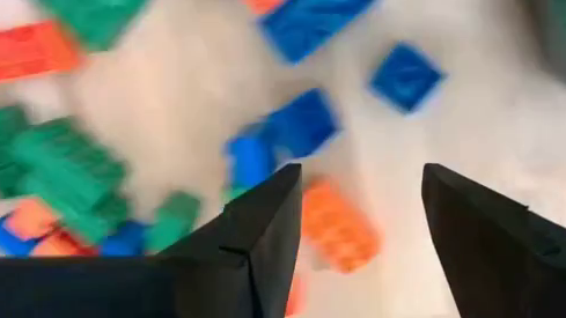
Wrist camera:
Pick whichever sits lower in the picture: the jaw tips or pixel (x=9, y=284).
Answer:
pixel (x=9, y=284)
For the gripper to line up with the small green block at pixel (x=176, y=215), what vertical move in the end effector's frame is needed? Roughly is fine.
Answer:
down: 10 centimetres
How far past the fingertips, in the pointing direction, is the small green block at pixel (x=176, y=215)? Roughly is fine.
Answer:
12 centimetres
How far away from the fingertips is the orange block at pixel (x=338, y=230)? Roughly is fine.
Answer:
15 centimetres
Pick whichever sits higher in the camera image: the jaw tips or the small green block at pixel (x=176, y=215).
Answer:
the jaw tips
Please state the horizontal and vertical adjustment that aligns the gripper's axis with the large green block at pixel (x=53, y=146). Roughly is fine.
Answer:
left: 20 centimetres, down: 5 centimetres
